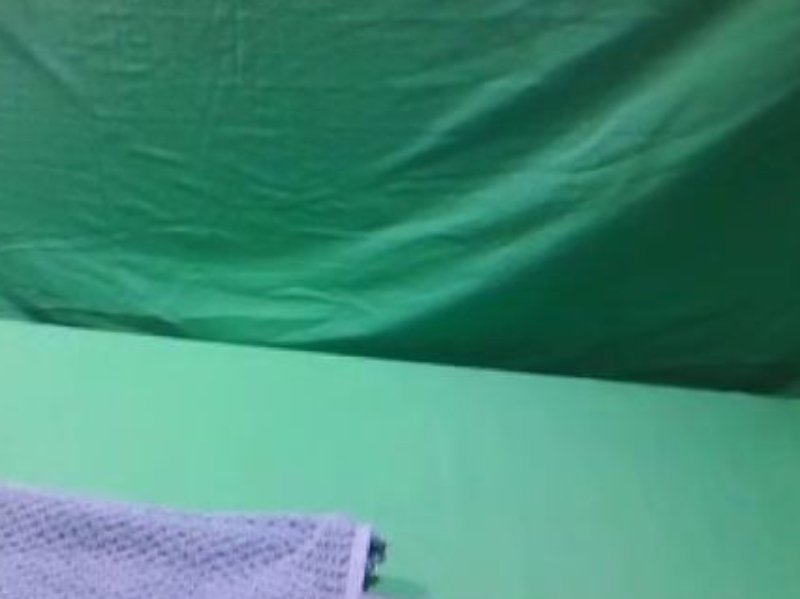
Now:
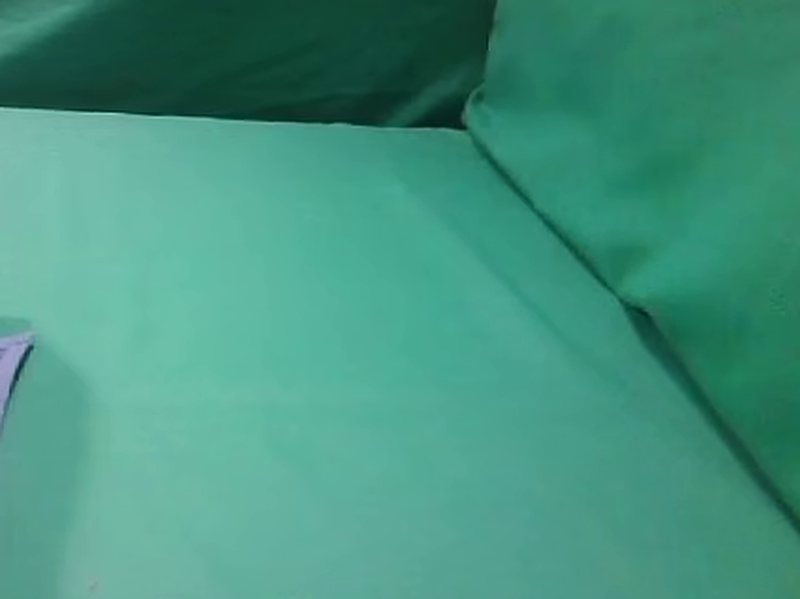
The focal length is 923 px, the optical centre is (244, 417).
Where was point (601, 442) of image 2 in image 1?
out of view
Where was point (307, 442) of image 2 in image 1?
out of view
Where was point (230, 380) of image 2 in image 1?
out of view
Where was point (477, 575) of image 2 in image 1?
out of view
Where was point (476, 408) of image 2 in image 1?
out of view
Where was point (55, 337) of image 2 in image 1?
out of view
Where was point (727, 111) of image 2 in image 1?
out of view
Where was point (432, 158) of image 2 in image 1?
out of view
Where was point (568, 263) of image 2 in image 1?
out of view
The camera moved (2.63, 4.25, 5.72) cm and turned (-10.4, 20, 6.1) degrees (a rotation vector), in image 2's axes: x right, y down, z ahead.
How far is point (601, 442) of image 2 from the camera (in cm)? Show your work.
In image 1: out of view, so can't triangulate
Depth ≈ 38.0 cm
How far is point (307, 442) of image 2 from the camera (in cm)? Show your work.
In image 1: out of view, so can't triangulate
Depth ≈ 36.9 cm
